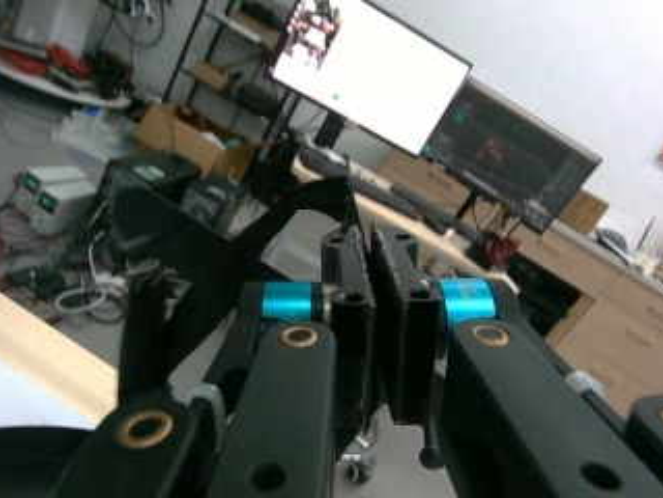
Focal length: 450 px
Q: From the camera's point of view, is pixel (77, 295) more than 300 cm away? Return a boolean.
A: false
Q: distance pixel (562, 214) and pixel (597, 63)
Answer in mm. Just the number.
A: 915
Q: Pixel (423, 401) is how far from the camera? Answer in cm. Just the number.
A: 8.5
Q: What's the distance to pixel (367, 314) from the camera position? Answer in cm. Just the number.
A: 8.1
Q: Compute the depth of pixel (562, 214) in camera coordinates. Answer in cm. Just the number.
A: 228.3
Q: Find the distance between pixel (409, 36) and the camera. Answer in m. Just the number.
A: 1.460
